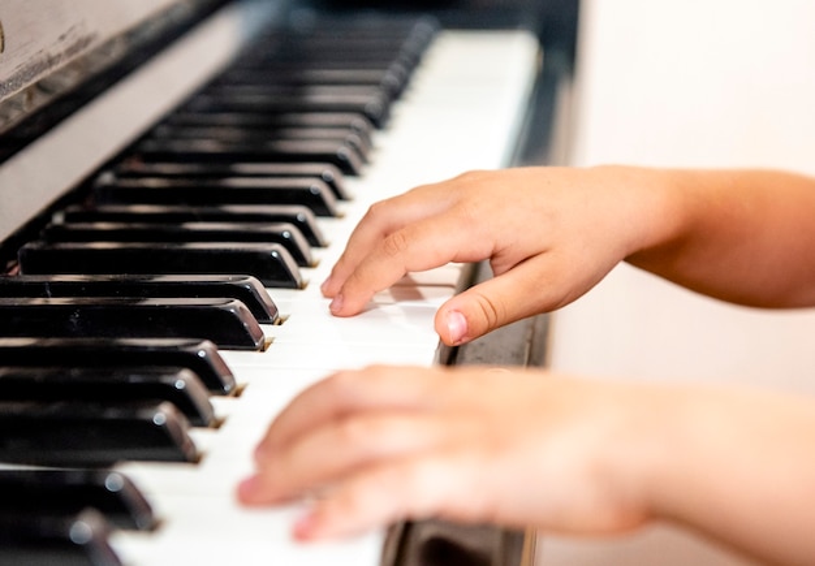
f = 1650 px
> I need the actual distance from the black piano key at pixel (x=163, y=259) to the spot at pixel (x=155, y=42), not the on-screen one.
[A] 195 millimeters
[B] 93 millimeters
A
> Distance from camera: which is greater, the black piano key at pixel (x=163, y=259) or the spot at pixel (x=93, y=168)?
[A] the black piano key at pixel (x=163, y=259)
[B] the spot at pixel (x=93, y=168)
B
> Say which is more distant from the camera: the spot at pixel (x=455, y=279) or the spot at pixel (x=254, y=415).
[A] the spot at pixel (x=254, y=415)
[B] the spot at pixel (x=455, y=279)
B
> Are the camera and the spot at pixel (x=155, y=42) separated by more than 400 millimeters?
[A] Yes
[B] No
A
